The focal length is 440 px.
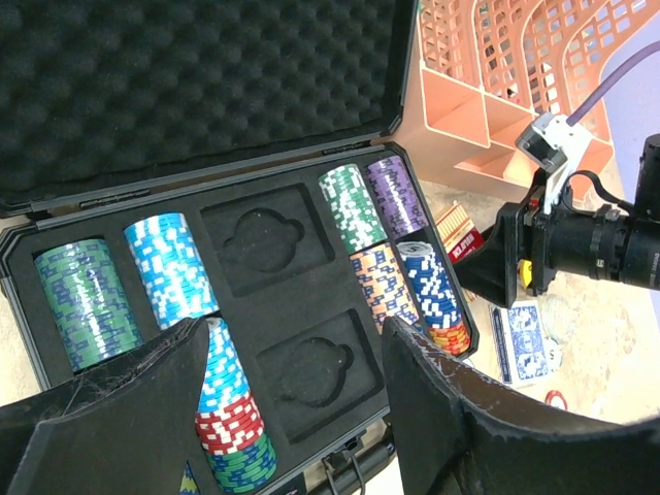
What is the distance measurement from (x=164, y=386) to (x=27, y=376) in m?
0.23

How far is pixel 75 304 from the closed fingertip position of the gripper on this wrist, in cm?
16.1

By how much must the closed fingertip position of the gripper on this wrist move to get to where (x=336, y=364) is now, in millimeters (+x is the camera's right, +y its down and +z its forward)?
(17, 67, 206)

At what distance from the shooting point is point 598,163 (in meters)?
0.58

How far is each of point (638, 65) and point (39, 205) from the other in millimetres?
910

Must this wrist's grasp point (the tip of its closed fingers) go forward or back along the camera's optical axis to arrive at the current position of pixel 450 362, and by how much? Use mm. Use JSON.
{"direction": "back", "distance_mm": 45}

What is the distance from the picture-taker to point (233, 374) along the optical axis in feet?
0.90

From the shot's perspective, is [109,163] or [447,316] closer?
[109,163]

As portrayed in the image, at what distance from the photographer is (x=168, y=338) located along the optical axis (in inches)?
4.58

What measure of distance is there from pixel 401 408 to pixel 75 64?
0.26 m

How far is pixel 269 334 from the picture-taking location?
309 mm

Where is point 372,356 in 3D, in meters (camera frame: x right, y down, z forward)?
(0.034, 0.087, 0.353)

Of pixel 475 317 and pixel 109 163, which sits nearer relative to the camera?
pixel 109 163

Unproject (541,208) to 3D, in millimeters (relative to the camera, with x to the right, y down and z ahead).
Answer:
(179, -33, 378)

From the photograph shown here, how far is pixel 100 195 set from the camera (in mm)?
269

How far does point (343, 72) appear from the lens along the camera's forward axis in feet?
1.23

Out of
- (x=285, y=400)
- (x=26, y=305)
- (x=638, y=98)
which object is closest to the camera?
(x=26, y=305)

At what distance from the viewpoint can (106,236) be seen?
27.0cm

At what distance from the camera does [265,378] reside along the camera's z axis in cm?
30.7

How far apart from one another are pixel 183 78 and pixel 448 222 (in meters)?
0.31

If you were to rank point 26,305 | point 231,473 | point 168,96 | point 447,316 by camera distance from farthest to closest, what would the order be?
point 447,316, point 168,96, point 231,473, point 26,305

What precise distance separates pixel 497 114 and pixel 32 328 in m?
0.47

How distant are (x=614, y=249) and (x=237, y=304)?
296mm

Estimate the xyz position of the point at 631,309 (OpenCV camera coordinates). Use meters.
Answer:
(0.453, 0.094, 0.672)

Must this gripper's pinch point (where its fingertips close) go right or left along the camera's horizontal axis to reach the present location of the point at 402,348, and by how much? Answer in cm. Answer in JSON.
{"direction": "right", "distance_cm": 3.1}

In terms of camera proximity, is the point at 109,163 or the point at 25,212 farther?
the point at 109,163

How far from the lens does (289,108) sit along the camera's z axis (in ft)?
1.16
